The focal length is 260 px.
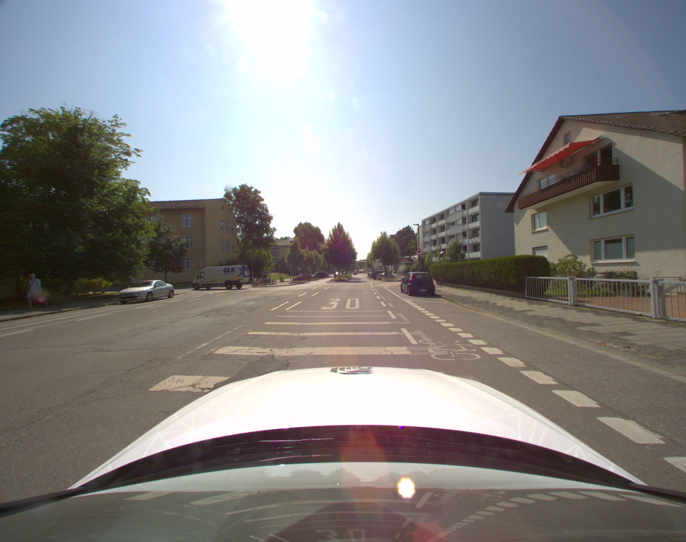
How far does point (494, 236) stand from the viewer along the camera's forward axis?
145 feet

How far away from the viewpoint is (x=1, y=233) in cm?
1509

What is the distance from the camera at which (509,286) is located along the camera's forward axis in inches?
503

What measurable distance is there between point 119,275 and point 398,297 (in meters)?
22.3

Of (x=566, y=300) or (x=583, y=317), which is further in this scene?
(x=566, y=300)

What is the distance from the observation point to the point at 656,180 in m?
12.7

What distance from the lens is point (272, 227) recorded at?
2258 inches

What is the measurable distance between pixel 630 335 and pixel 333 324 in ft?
22.1

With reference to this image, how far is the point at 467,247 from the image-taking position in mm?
48005

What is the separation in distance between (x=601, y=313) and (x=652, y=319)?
1.12m

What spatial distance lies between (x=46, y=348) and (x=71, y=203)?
16418mm

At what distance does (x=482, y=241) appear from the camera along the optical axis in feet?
144

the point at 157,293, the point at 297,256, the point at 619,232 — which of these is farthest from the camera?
the point at 297,256

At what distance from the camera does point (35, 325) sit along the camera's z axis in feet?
29.2

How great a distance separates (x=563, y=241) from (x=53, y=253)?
3256 centimetres

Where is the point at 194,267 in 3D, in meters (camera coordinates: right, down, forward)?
(-25.52, -0.24, 42.80)

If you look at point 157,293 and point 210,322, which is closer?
point 210,322

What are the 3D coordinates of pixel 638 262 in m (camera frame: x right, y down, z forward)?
(15.42, -0.37, 13.62)

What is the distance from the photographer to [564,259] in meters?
18.5

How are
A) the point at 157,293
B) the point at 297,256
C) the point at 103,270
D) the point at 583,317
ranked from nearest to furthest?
1. the point at 583,317
2. the point at 157,293
3. the point at 103,270
4. the point at 297,256

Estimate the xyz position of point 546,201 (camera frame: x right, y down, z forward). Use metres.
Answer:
(14.80, -4.97, 19.12)

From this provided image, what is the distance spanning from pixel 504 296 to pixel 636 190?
9.20m

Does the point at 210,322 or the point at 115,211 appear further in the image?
the point at 115,211
